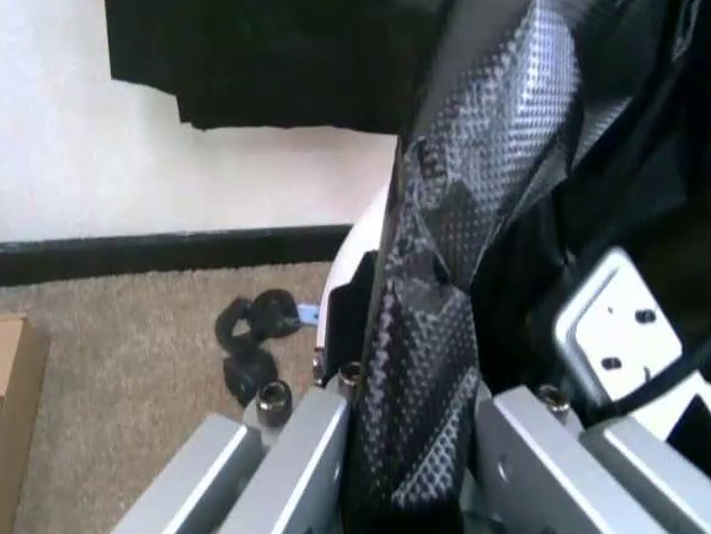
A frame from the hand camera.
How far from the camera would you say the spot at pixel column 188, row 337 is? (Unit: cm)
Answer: 50.3 cm.
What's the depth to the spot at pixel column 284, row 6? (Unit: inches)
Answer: 12.5 in.
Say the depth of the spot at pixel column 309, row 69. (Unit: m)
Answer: 0.358 m.
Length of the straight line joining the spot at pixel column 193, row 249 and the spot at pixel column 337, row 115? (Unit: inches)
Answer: 10.1 in.
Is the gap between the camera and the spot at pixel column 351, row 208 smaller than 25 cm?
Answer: No.
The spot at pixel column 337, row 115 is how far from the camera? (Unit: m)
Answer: 0.396 m.
